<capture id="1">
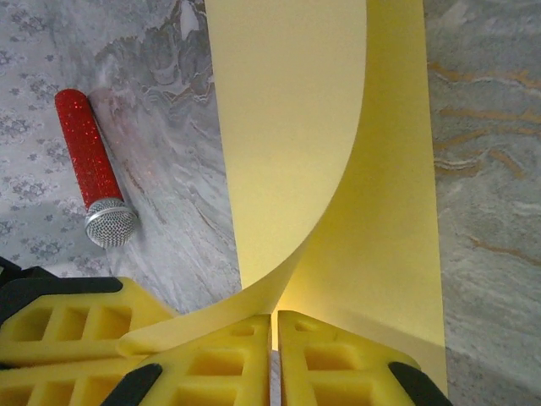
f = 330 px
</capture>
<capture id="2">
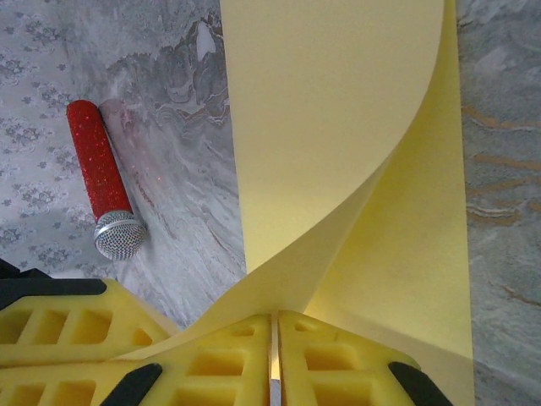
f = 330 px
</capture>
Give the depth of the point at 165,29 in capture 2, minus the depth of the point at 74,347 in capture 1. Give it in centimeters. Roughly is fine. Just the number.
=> 11
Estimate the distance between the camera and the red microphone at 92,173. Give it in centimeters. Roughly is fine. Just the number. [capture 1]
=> 36
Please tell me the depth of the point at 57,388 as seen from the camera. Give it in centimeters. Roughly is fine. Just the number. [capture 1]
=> 9
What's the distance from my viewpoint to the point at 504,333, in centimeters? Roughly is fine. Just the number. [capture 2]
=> 8
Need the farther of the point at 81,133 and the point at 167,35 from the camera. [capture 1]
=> point at 81,133
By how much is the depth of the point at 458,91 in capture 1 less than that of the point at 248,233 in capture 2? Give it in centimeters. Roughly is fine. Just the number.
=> 10
